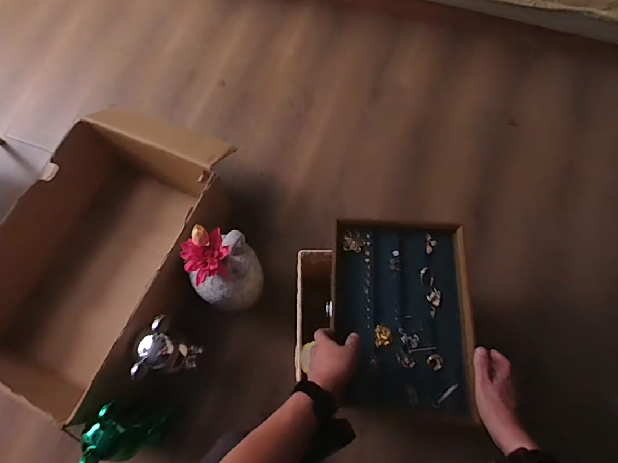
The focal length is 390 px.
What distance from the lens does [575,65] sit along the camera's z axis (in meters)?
1.238

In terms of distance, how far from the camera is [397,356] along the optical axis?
715 mm

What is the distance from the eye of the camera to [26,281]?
0.904 m

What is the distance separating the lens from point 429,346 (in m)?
0.726

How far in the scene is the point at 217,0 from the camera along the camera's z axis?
55.74 inches

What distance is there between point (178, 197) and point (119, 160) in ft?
0.606

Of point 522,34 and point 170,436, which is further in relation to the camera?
point 522,34

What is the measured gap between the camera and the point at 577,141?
133.0 centimetres

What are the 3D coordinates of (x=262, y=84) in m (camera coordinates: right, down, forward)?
(-0.158, -0.490, 1.287)

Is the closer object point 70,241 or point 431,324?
point 431,324

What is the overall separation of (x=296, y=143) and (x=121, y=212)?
0.566 metres

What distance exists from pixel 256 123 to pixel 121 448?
3.085ft

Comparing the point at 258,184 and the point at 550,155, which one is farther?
the point at 550,155

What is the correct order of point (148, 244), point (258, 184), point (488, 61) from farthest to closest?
point (488, 61)
point (258, 184)
point (148, 244)

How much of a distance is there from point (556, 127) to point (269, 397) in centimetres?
123.1

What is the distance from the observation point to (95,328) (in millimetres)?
992

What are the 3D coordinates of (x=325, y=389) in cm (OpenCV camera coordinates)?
(2.0, 21.1, 52.6)

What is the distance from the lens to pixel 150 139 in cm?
94.1

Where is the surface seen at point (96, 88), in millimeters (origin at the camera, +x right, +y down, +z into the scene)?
(-742, -498, 1291)

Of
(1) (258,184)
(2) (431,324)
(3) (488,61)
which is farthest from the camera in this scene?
(3) (488,61)

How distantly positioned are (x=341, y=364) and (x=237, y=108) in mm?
938

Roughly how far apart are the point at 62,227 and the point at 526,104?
1470mm

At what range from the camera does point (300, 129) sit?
1.247m
